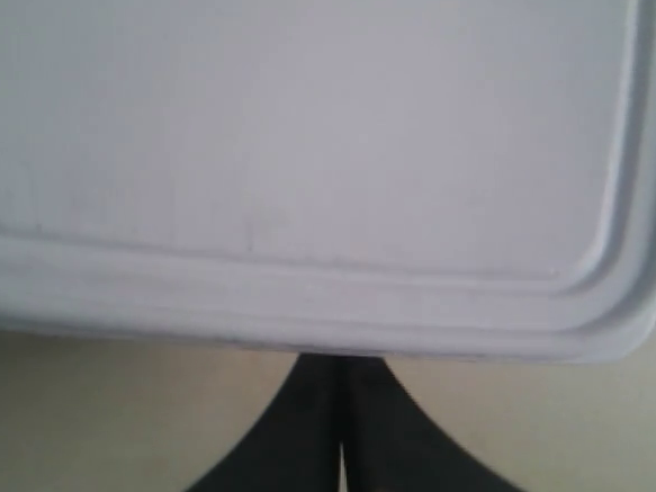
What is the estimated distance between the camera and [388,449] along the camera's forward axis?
2.95 inches

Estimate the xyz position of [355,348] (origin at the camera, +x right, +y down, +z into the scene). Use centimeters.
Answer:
(0.5, 1.9, 10.3)

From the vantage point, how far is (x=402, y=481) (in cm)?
6.7

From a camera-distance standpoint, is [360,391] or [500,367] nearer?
[360,391]

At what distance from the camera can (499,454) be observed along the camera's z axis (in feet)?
0.56

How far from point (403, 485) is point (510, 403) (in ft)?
0.38

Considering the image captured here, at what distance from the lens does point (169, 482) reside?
6.48 inches

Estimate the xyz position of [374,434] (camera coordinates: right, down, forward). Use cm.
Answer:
(0.7, 2.6, 8.0)

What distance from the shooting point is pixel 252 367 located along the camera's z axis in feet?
0.54

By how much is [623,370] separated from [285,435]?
133 millimetres

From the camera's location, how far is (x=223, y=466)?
7.3 centimetres

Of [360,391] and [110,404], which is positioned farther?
[110,404]

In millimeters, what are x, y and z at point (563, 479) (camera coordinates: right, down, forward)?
(70, 70, 171)

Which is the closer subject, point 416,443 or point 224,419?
point 416,443

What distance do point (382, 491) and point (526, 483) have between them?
0.411 feet

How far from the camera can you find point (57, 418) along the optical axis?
0.533 feet

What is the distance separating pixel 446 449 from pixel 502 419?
0.10m

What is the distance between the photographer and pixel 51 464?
16.3cm

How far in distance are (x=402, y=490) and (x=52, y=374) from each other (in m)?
0.13

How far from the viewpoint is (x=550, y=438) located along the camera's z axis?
170mm
